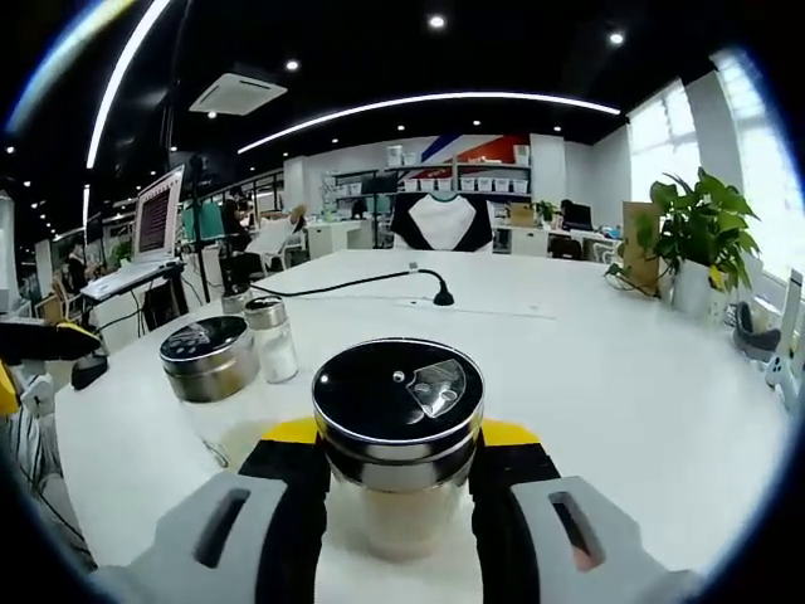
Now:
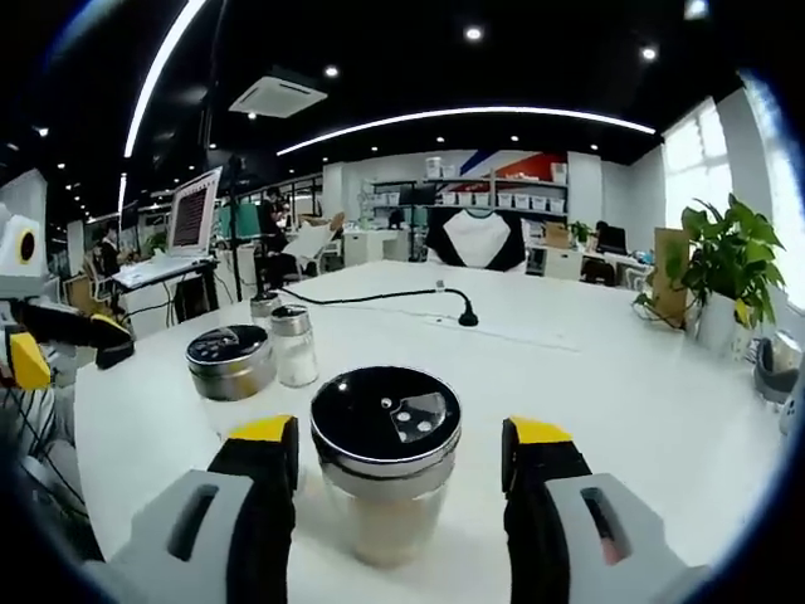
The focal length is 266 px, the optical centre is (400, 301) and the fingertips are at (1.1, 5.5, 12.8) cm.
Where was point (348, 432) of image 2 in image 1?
[359, 413]
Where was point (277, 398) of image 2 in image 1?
[261, 395]
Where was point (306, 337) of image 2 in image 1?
[283, 329]
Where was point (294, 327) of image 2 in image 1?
[270, 319]
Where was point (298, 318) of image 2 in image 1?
[274, 309]
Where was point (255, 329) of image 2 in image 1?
[233, 320]
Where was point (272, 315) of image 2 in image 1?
[245, 308]
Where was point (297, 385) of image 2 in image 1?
[278, 381]
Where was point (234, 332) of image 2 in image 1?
[206, 330]
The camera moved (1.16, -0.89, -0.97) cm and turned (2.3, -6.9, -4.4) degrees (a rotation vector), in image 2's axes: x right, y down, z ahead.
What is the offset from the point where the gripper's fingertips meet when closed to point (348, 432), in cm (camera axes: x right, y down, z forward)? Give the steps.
Same point in image 1: (359, 413)
Lens distortion: too large to triangulate
Estimated depth ≈ 7.3 cm
Right of the camera ≈ -1.6 cm
Down from the camera ≈ 4.0 cm
From the fingertips = (right, down, depth) - fingertips = (-1.6, 4.0, 7.3) - (1.1, 5.5, 12.8) = (-2.7, -1.5, -5.5) cm
Is that point where the fingertips would close? no
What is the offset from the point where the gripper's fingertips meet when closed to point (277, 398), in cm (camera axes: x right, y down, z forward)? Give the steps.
Same point in image 1: (261, 395)
Lens distortion: too large to triangulate
Estimated depth ≈ 13.5 cm
Right of the camera ≈ -7.1 cm
Down from the camera ≈ 5.6 cm
From the fingertips = (right, down, depth) - fingertips = (-7.1, 5.6, 13.5) - (1.1, 5.5, 12.8) = (-8.2, 0.1, 0.7) cm
Is that point where the fingertips would close? no
